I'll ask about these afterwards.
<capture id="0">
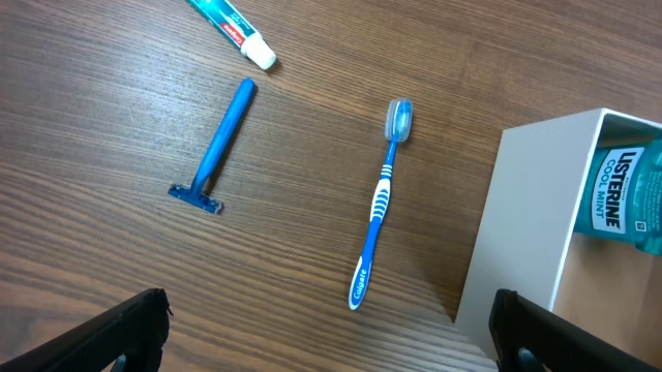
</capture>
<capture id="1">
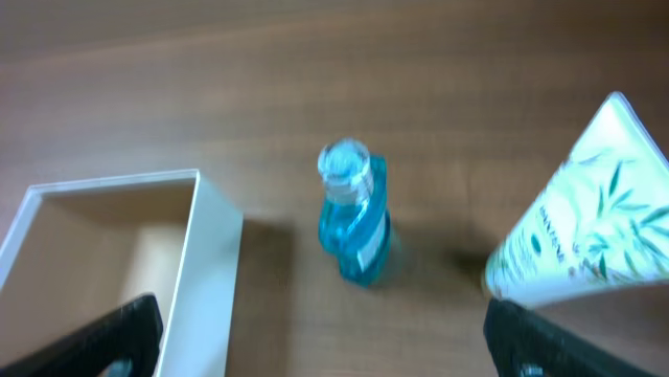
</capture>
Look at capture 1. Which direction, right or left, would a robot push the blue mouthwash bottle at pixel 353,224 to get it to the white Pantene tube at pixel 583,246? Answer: Right
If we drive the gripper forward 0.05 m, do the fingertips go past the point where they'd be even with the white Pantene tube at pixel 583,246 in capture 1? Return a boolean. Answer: False
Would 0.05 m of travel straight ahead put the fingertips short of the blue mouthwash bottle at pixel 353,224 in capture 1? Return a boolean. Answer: True
